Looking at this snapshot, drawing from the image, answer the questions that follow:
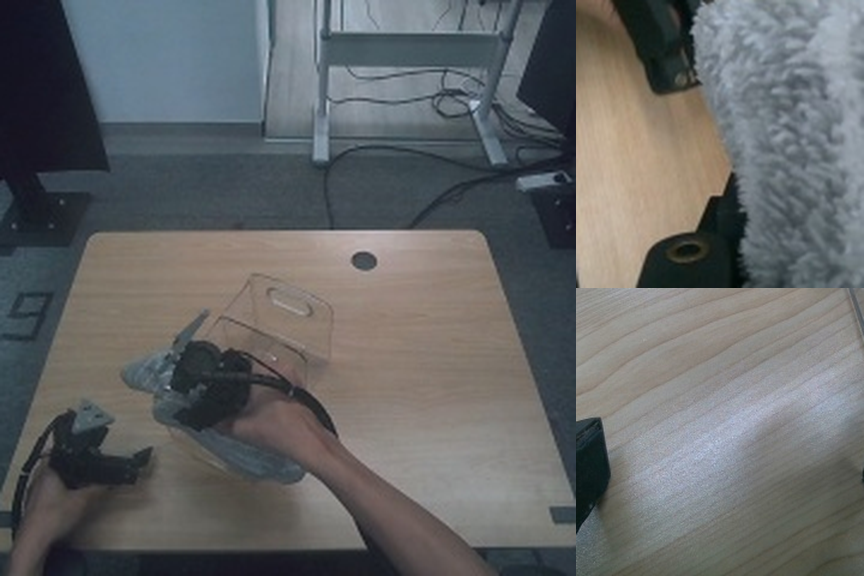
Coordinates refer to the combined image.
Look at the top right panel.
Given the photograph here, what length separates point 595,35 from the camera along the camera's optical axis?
298 mm

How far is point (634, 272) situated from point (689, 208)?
41 millimetres

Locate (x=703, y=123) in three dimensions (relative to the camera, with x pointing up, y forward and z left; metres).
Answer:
(0.011, 0.272, 0.007)

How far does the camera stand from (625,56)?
11.46 inches

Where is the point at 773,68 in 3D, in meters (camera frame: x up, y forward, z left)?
(0.010, 0.068, -0.007)

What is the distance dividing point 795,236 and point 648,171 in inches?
8.11

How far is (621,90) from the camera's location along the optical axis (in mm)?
286

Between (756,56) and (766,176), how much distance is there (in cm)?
1.7

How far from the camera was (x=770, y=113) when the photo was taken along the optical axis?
0.070 m

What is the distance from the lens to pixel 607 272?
26.2 cm

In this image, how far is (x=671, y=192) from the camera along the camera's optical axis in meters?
0.266

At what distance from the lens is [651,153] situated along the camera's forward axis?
0.899 ft

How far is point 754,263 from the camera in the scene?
7.5cm

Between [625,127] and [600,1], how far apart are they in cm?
7.3

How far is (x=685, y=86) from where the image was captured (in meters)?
0.222

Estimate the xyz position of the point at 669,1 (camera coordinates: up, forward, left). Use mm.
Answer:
(61, 222, 21)

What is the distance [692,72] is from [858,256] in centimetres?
16.5
